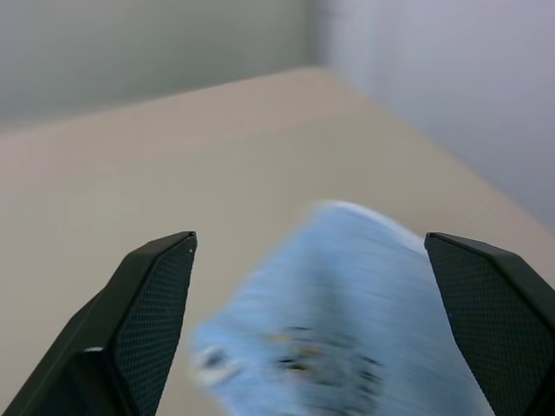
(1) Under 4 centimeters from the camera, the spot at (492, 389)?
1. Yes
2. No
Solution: 2.
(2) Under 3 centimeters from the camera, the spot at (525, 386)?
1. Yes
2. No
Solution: 2.
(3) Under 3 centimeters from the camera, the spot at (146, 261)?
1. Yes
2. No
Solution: 2.
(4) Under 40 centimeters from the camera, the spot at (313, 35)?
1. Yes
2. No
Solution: 2.
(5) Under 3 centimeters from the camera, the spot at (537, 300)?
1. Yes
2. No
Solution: 2.
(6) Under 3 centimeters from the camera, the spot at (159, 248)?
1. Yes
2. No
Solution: 2.
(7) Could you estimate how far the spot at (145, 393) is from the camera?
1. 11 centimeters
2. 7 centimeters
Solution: 2.
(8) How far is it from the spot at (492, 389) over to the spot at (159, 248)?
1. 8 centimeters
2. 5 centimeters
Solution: 1.
